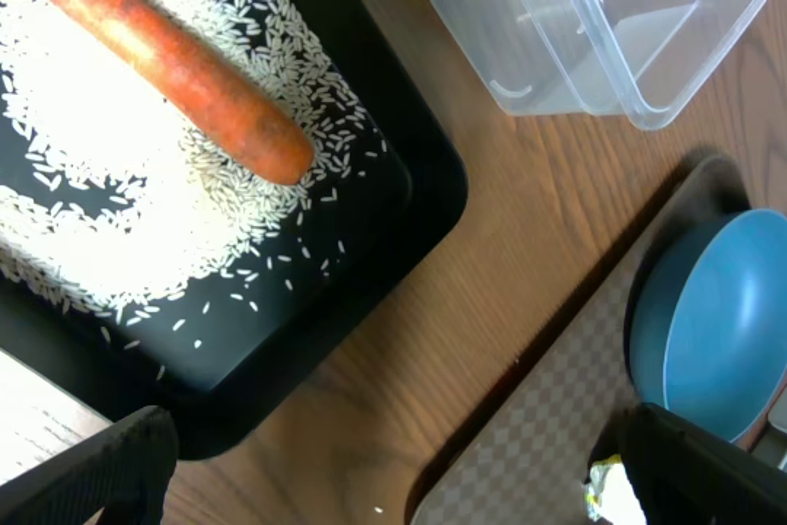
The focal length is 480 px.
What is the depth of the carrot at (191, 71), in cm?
19.8
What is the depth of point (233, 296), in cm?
23.0
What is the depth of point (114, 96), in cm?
19.2
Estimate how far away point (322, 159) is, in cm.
23.8
